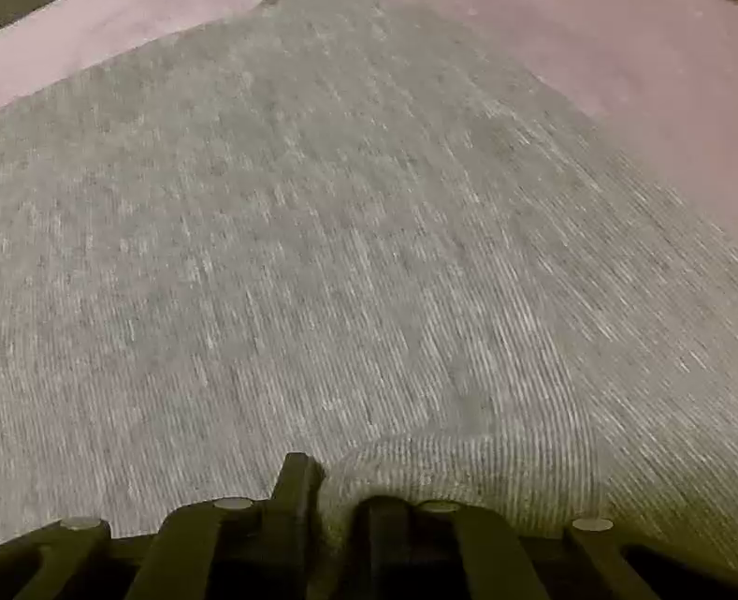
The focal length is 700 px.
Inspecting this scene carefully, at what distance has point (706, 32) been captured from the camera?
0.27m

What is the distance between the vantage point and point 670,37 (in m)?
0.26

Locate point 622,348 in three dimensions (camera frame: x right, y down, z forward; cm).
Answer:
(5.7, 1.1, 15.1)

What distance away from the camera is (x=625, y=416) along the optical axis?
0.14 meters

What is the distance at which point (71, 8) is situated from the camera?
1.416 ft

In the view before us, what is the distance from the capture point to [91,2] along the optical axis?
42.5 centimetres

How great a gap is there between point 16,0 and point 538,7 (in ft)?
3.35

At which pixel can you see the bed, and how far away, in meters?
[655, 70], 0.249 meters

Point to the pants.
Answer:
(290, 257)

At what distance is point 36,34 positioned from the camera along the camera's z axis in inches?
16.12

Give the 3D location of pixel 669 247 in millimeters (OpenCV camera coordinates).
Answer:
(83, -15, 181)

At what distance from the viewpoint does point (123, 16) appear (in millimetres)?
383

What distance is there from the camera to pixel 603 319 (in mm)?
160
